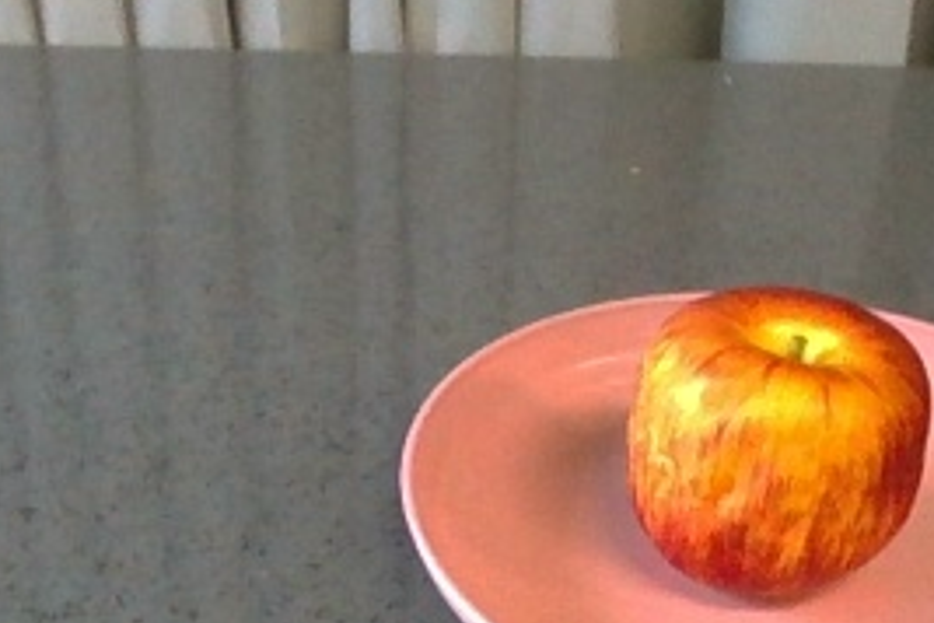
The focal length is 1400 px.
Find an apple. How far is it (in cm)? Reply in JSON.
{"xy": [781, 414], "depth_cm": 30.3}
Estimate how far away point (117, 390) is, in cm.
43.3
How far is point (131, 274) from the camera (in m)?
0.504
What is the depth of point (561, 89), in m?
0.690
